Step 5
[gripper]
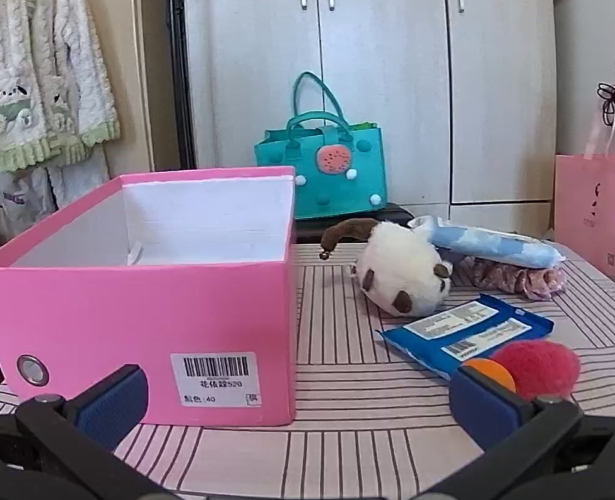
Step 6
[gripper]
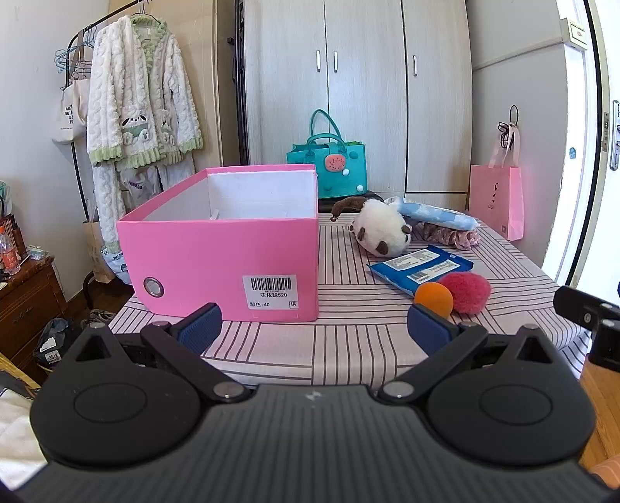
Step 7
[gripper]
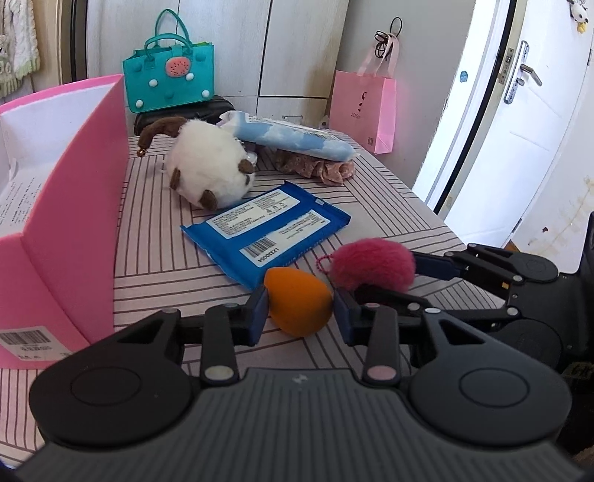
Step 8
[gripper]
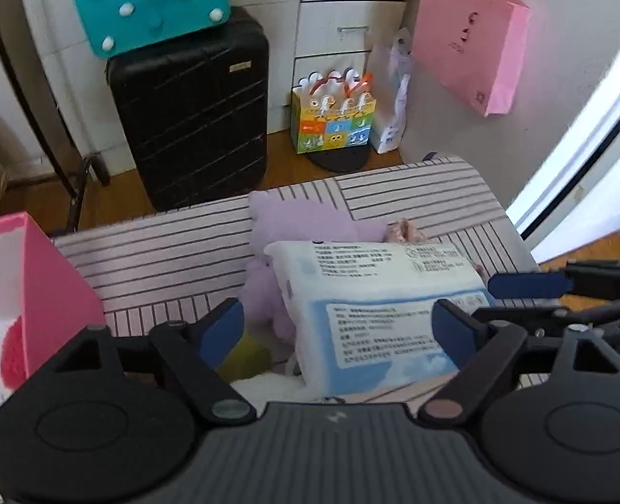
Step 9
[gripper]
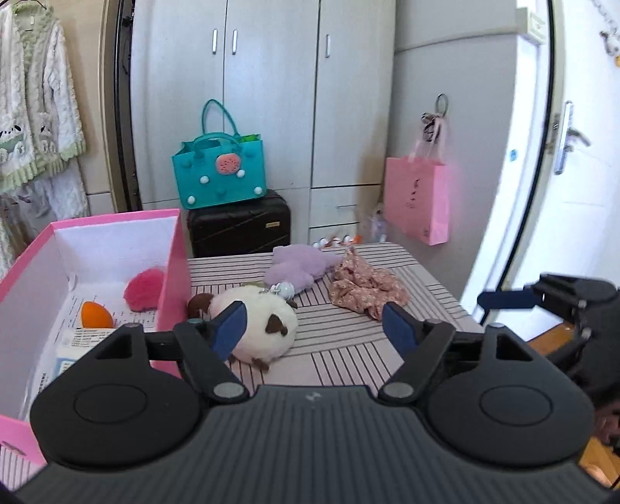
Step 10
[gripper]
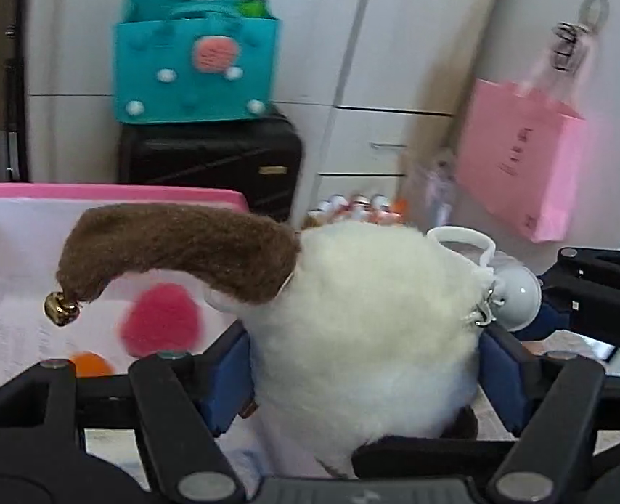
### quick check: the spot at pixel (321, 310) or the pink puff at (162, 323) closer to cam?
spot at pixel (321, 310)

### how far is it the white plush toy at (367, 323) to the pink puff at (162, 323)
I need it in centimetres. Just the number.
28.8

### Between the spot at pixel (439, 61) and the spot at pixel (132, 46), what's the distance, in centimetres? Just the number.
77.4

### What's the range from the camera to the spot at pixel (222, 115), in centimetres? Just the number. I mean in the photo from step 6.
130.3

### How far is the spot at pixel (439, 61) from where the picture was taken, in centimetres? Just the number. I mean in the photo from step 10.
127.0

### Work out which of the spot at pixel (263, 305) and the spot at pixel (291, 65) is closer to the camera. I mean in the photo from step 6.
spot at pixel (263, 305)

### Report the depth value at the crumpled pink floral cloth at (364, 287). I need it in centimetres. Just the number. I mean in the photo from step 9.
36.4

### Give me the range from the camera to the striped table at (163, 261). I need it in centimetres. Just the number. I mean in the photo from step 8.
26.0

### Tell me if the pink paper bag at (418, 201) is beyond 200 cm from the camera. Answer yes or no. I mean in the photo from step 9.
No.

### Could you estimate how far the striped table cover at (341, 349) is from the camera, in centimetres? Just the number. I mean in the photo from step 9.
30.1

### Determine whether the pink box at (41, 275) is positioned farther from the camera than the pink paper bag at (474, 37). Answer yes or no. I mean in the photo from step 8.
No.

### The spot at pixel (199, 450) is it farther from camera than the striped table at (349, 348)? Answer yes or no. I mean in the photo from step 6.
No.

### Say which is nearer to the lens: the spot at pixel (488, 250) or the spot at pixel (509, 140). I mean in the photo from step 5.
spot at pixel (488, 250)

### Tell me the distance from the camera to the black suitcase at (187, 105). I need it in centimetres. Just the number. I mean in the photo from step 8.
71.2

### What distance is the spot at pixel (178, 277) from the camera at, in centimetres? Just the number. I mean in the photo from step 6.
26.4

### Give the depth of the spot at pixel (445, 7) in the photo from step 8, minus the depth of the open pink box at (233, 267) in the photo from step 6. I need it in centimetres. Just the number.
39.6

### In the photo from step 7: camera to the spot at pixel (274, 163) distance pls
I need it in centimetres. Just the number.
34.3

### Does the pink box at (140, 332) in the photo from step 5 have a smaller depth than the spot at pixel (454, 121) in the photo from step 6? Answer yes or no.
Yes.

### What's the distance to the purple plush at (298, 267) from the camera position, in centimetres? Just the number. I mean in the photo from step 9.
37.9

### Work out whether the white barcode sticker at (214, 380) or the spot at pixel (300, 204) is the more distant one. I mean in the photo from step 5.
spot at pixel (300, 204)

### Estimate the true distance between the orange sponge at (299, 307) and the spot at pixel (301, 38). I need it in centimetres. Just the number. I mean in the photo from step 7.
117.5

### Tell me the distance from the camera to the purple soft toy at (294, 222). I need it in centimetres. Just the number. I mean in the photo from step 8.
24.7

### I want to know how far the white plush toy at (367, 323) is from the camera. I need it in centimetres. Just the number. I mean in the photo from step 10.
12.5

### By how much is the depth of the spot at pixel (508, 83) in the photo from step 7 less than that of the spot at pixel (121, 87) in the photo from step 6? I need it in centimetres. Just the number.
21.4

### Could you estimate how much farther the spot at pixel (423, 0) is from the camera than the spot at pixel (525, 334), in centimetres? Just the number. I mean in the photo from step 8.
60.7

